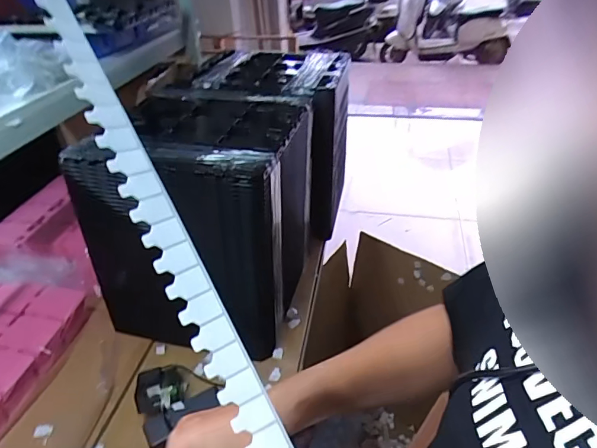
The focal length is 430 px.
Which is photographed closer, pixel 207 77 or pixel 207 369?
pixel 207 369

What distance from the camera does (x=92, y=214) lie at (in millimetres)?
715

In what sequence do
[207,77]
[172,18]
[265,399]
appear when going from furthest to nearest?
[172,18] → [207,77] → [265,399]

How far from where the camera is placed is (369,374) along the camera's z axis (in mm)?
392

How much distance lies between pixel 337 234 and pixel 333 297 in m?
0.975

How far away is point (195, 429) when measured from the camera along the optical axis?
1.121ft

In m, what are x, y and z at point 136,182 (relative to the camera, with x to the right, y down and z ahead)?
(-0.119, -0.030, 0.317)

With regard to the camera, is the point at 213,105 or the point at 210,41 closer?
the point at 213,105

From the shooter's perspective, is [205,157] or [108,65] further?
[108,65]

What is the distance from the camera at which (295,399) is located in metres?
0.359

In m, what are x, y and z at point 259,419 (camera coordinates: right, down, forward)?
(-0.026, 0.133, 0.295)

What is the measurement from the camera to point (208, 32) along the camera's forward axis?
2.245 metres

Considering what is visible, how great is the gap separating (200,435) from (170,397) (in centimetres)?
40.6

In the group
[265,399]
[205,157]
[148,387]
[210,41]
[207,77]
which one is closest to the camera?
[265,399]

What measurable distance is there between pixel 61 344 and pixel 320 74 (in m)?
0.793

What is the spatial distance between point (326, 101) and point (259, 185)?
1.298 feet

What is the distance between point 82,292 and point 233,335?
677 mm

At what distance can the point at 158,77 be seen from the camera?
3.590 ft

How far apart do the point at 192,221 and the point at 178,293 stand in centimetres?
36.2

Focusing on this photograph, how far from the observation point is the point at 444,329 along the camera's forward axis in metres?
0.426

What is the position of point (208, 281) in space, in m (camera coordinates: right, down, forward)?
(-0.065, 0.041, 0.312)

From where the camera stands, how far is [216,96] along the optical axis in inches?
34.59

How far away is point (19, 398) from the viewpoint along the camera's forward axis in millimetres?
726
